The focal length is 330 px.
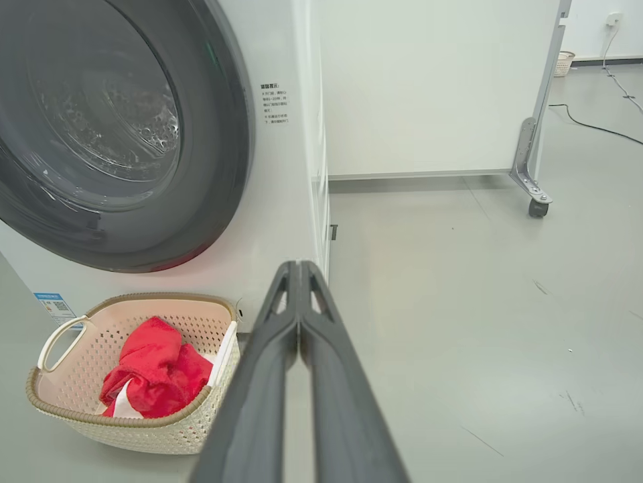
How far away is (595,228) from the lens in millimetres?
891

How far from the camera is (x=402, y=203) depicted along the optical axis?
105.5cm

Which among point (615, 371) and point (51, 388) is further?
point (615, 371)

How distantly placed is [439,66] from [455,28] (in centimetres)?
8.8

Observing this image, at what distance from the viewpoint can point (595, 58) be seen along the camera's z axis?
2.48m

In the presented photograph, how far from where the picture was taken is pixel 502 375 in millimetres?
566

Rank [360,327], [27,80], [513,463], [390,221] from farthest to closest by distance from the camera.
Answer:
1. [390,221]
2. [360,327]
3. [513,463]
4. [27,80]

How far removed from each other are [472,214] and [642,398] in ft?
1.82

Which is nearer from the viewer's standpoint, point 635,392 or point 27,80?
point 27,80

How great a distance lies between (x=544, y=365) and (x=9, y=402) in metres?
0.95

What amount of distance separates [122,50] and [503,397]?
0.72 meters

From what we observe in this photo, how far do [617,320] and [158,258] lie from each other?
0.81m

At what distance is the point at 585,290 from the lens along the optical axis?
715mm

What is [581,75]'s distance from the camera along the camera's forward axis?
7.198 ft

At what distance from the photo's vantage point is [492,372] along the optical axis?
0.57 meters

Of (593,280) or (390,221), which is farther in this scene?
(390,221)

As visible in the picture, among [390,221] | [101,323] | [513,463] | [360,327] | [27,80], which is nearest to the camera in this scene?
[27,80]

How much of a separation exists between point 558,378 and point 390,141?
69.9 cm

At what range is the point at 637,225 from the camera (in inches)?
34.94

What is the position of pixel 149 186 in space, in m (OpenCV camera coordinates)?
(-0.249, -0.079, 0.450)

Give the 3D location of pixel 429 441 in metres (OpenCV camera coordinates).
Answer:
(0.151, 0.282, 0.479)

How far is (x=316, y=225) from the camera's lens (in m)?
0.49

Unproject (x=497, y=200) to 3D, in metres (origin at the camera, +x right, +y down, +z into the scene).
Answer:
(0.520, -0.122, 1.036)
